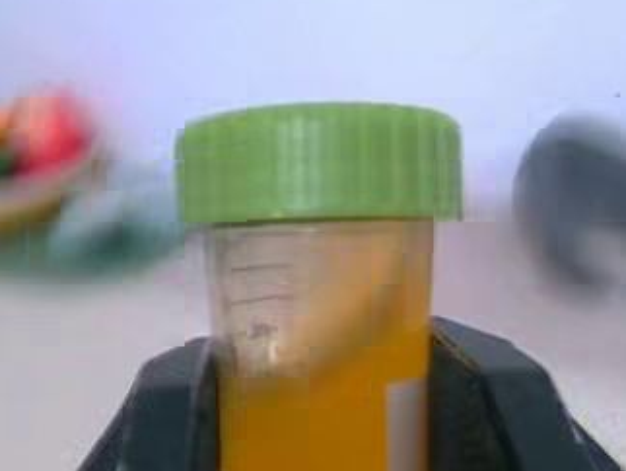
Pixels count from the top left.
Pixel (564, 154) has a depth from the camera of 51.6 cm.
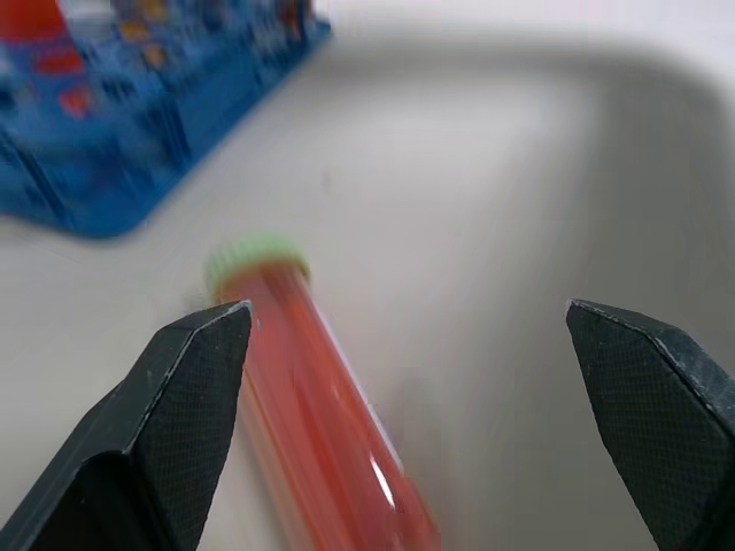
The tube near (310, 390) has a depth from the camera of 12.1 cm.
